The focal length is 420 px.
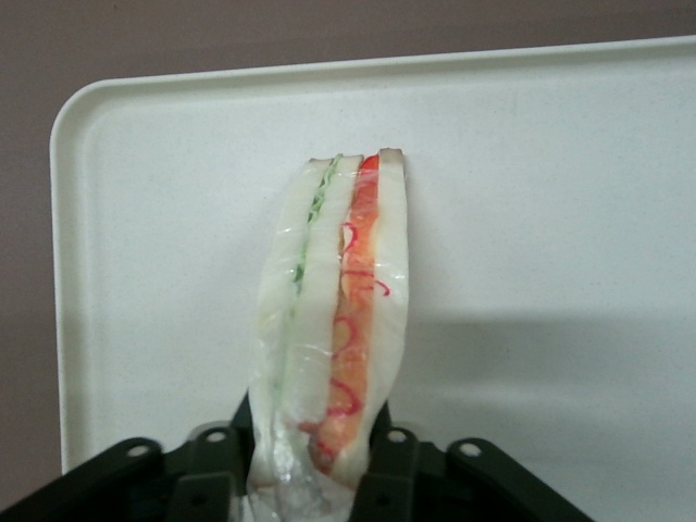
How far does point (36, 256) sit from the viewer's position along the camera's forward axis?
22.9 cm

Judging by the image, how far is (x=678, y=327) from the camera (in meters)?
0.19

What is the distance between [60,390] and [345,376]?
0.592 feet

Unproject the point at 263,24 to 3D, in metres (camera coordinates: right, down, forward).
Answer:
(-0.044, -0.123, 0.213)

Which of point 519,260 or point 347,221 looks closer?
point 347,221

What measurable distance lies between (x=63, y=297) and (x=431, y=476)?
0.21 m

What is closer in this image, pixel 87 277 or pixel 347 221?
pixel 347 221

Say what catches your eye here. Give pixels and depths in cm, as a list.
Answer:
- sandwich [338, 315]: 13.2 cm
- tray [544, 218]: 19.8 cm

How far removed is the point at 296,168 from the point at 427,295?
0.297ft

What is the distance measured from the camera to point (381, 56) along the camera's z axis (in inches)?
8.17

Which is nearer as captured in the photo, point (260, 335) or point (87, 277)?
point (260, 335)

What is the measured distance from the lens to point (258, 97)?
0.700ft

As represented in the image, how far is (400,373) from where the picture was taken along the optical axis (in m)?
0.20

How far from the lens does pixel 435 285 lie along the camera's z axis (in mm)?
203

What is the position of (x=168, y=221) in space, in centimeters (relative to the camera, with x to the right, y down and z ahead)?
(-9.5, -2.4, 21.9)

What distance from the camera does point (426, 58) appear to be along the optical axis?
0.656ft

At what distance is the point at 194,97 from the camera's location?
8.55 inches

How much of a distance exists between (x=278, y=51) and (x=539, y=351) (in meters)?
0.20
